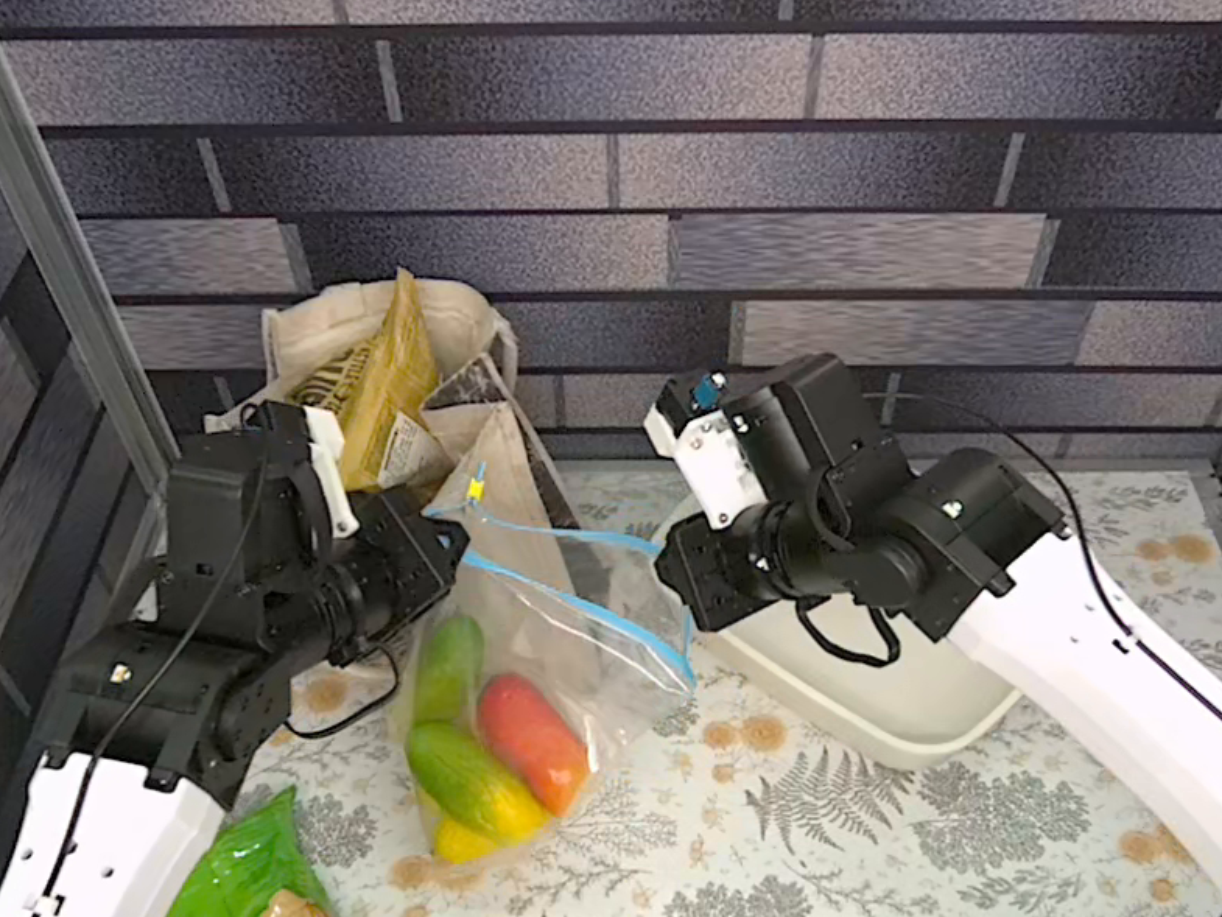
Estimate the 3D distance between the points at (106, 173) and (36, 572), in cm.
36.4
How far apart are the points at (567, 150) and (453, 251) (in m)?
0.151
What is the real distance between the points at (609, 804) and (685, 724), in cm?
10.4
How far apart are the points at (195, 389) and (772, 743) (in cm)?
70.1
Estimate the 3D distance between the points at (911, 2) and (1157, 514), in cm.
59.3
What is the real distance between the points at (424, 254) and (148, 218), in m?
0.248
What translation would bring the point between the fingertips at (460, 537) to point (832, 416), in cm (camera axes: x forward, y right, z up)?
-16.3, 21.1, 5.5
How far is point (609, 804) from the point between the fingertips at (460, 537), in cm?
35.6
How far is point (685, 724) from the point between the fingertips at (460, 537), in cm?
38.2
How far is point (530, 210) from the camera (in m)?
1.042
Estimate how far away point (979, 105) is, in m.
0.970
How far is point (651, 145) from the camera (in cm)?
99.2
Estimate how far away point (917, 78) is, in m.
0.951
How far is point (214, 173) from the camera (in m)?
1.006
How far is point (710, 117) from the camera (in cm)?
97.1
